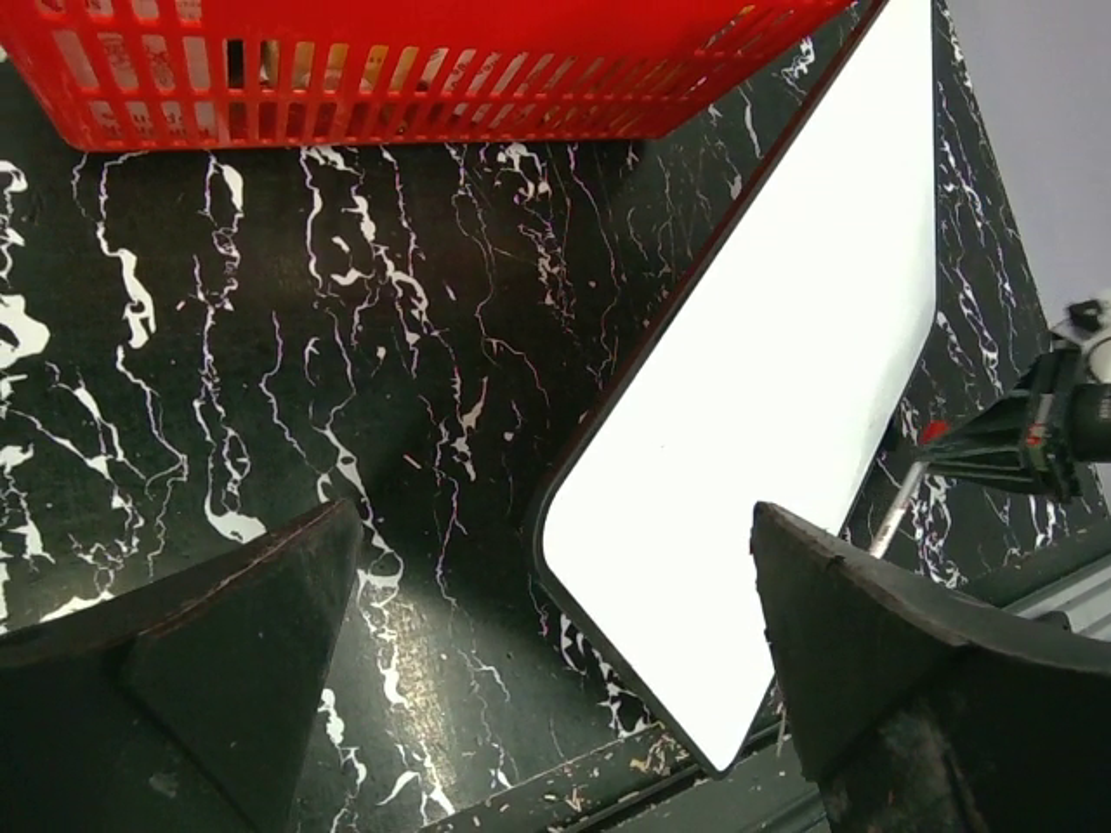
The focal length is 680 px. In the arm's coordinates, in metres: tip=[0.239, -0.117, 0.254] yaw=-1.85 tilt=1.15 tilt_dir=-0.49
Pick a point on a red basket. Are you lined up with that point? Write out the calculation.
Red basket: at (129, 73)
Spot straight below the gripper: (357, 550)
Error right in the picture ≈ -0.124 m
Error up in the picture ≈ 0.190 m
Picture right, in the arm's axes = (cos(yaw), sin(yaw)) = (cos(-1.85), sin(-1.85)) = (-0.276, -0.961)
Picture up, in the arm's axes = (-sin(yaw), cos(yaw)) = (0.961, -0.276)
Move = error right · picture right + error up · picture up = -0.124 · (-0.276, -0.961) + 0.190 · (0.961, -0.276) = (0.217, 0.067) m
New position = tip + move = (0.239, -0.117) + (0.217, 0.067) = (0.456, -0.050) m
Length of the move = √(0.217² + 0.067²) = 0.227 m
Lined up (within 0.02 m)? 0.227 ≥ 0.02, so no
